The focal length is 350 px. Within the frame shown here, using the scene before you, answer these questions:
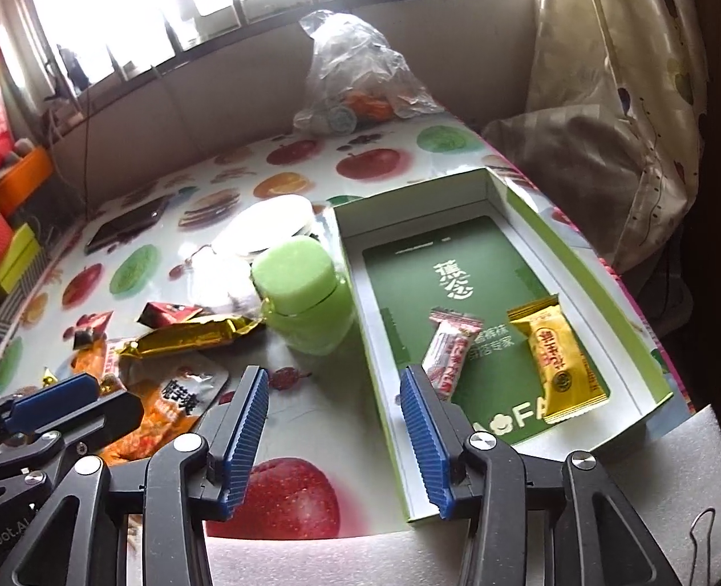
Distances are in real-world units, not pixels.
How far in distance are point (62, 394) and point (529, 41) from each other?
85.5 cm

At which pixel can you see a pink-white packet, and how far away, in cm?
(449, 351), 19.4 cm

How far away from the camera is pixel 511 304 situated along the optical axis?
226 millimetres

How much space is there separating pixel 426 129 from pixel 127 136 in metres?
0.590

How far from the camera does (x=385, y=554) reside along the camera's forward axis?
136 millimetres

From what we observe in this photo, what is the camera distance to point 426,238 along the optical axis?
0.954 ft

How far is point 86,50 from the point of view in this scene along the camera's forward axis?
1.441 ft

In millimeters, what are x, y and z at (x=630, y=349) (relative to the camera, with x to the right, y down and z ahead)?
(155, 33, 155)

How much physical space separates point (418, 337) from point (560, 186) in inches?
18.66

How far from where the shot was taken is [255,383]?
0.353ft

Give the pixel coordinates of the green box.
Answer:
[612,288]

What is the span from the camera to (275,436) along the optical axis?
200 mm

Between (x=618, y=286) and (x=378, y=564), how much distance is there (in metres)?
0.243

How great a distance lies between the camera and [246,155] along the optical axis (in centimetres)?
55.1

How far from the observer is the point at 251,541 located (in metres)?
0.150

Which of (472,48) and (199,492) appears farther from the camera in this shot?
(472,48)

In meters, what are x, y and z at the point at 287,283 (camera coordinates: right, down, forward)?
(-0.042, -0.006, 0.199)

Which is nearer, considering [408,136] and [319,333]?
[319,333]

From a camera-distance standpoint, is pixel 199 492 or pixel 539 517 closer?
pixel 199 492

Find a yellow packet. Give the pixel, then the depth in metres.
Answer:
(558, 356), 0.171 metres
